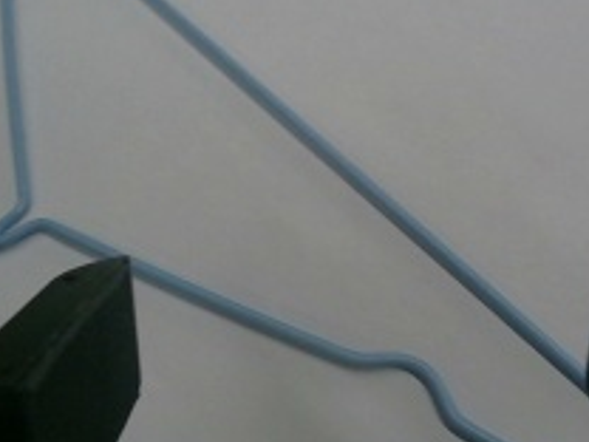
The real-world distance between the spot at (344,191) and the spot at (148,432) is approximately 11 cm.
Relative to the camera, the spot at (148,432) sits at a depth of 19 cm.
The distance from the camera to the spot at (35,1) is 30 cm.
